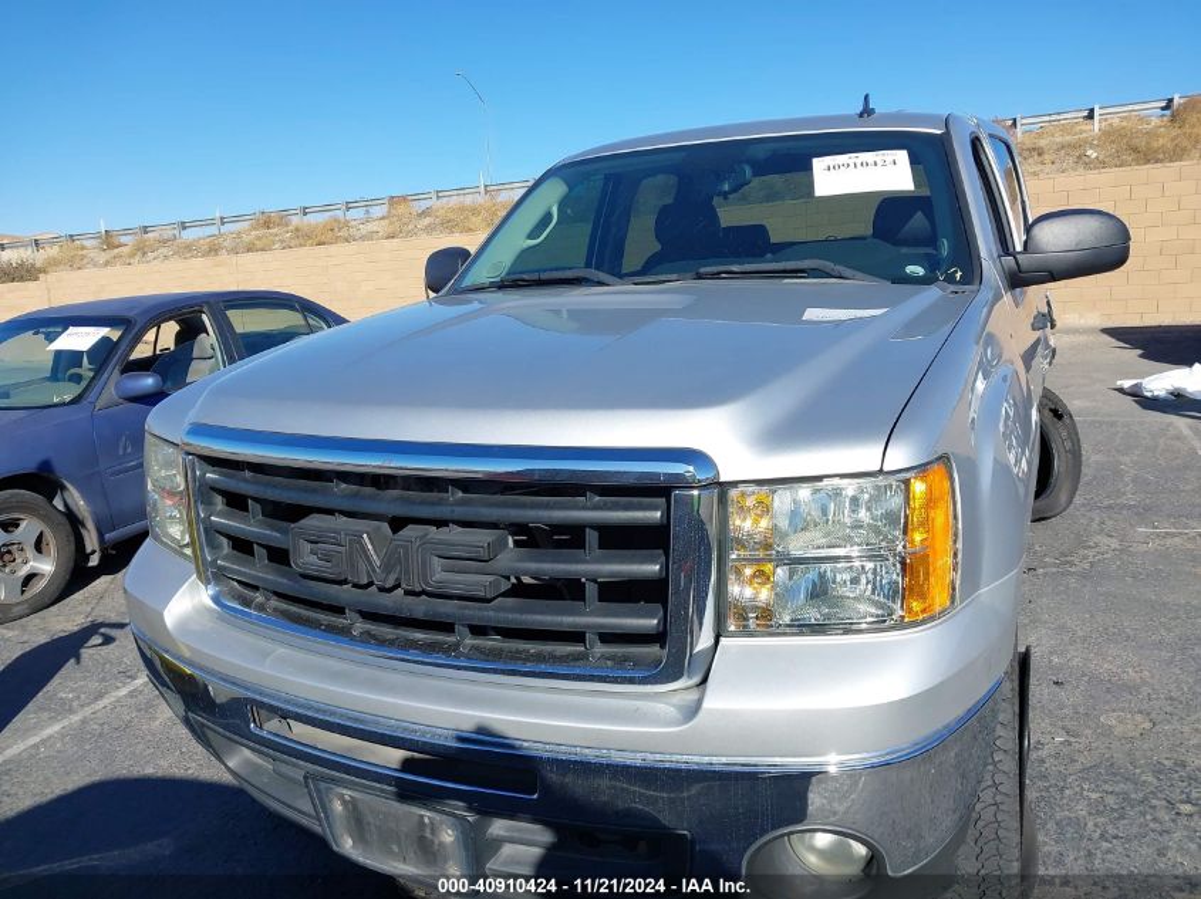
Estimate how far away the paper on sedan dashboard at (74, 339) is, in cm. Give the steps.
Edges: (47, 349), (110, 328)
Physical size ≈ 39.8 cm
Size in the image = √((110 - 47)² + (349 - 328)²) = 66 px
Focal length ≈ 920 px
Distance = focal length × physical size / size in the image = 920 × 39.8 / 66 = 554.8 cm
